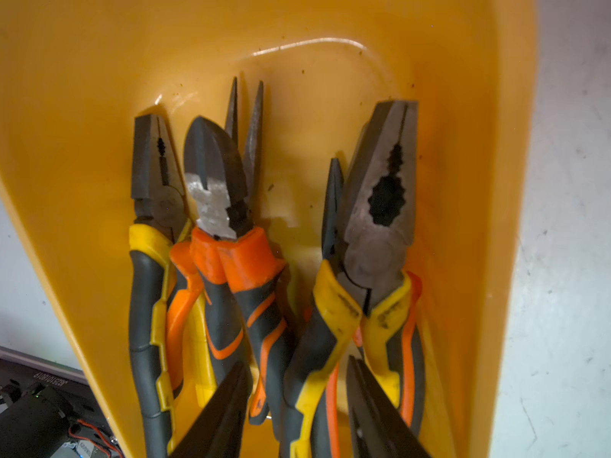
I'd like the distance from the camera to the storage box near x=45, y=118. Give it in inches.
4.1 in.
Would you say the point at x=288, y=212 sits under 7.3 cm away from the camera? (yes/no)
No.
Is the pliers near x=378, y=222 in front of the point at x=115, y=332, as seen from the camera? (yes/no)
Yes.
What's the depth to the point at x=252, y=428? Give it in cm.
17.6 cm.
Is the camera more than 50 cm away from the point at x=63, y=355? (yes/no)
No.
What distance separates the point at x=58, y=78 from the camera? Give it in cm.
10.1 cm.
